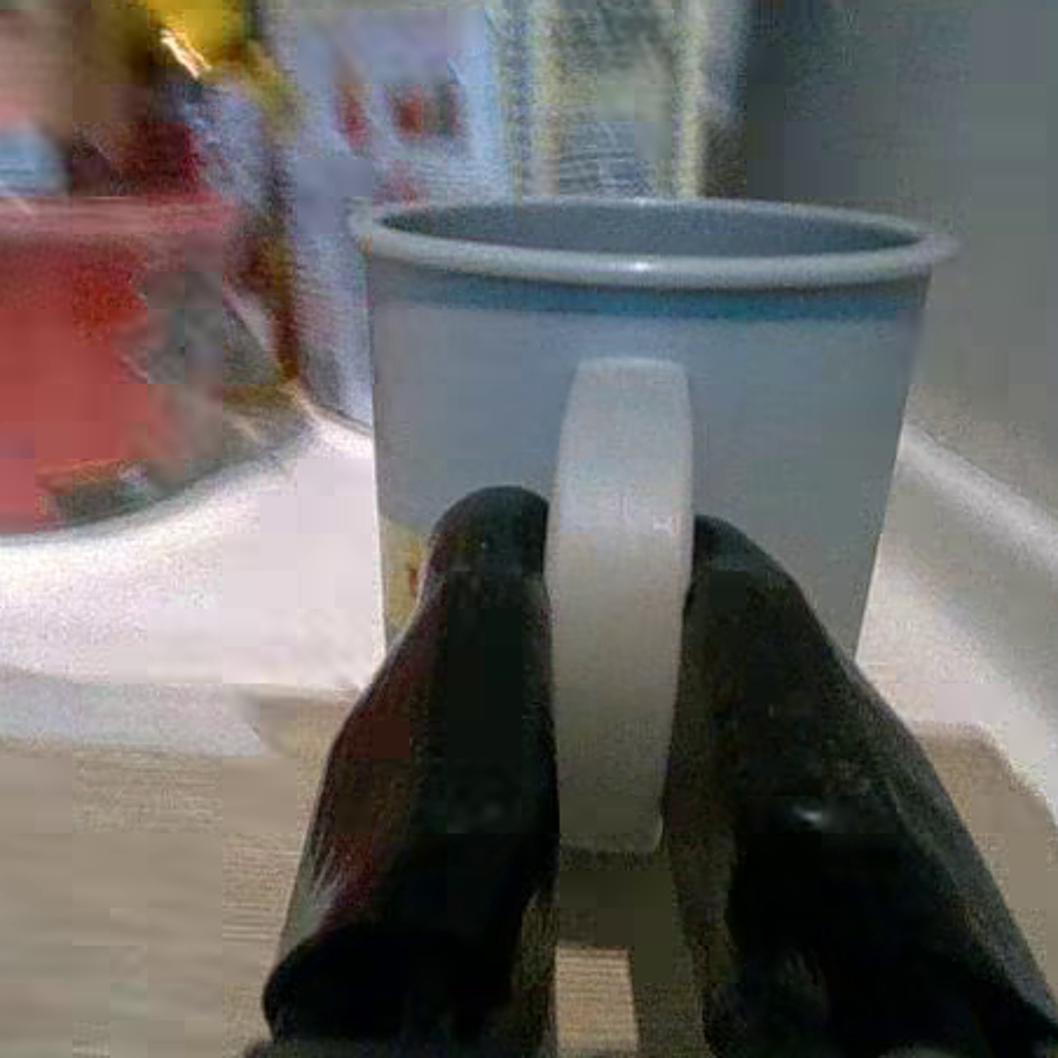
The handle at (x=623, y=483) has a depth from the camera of 3 in.
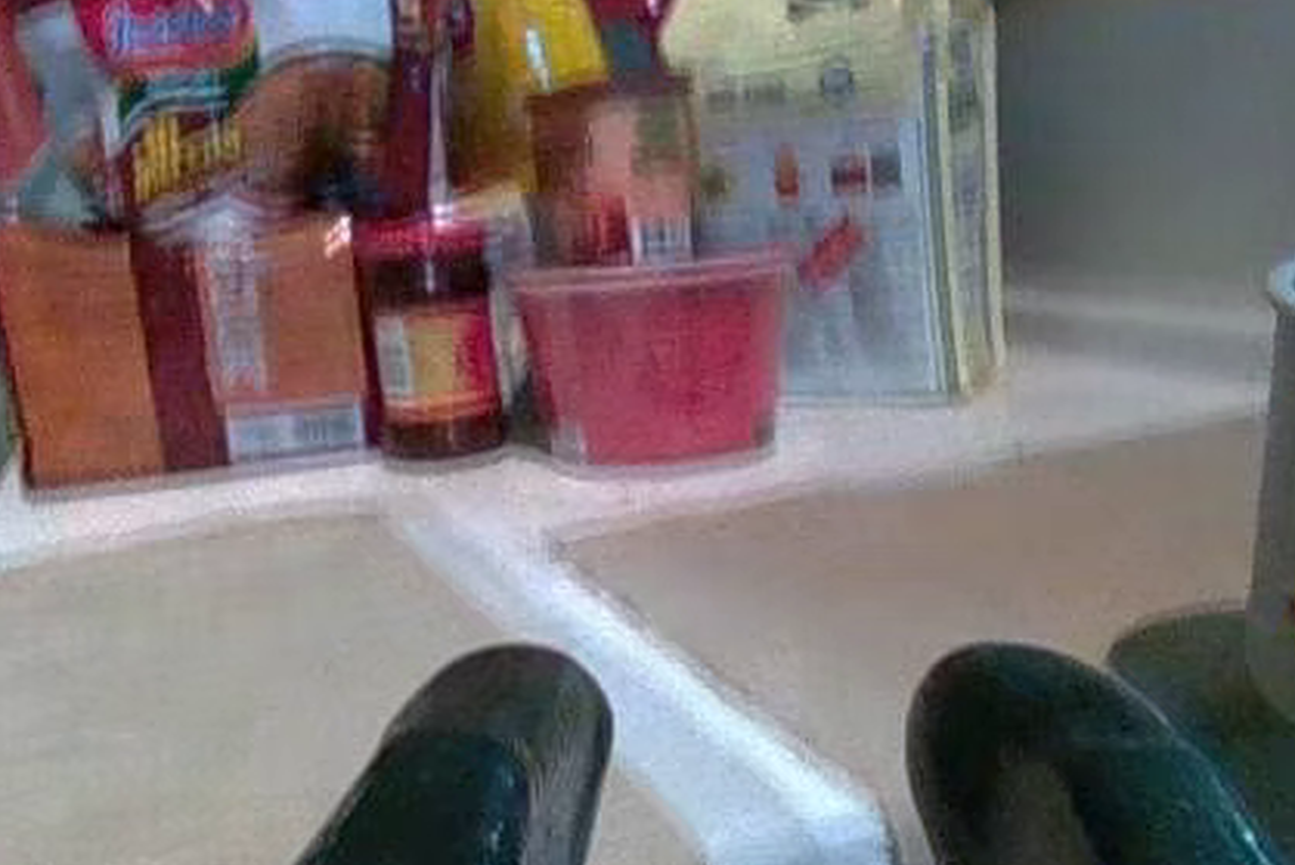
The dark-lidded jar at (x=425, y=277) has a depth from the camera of 23 in.
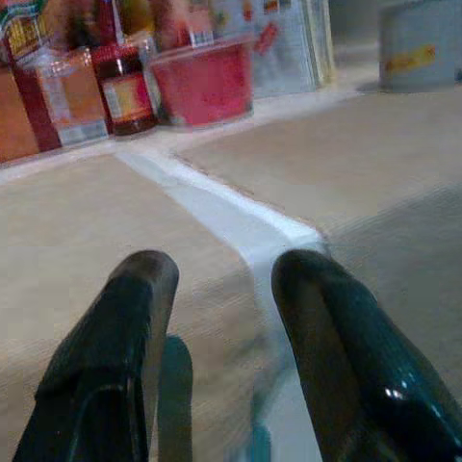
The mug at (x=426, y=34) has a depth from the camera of 14 in.
